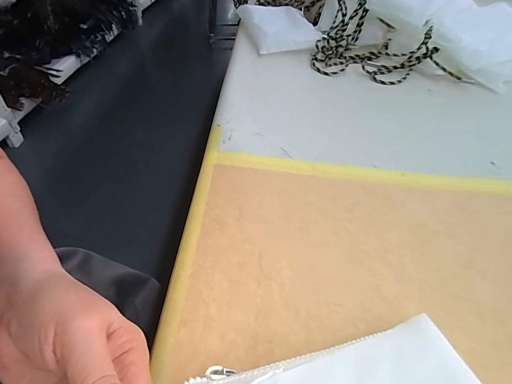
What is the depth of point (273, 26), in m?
0.604
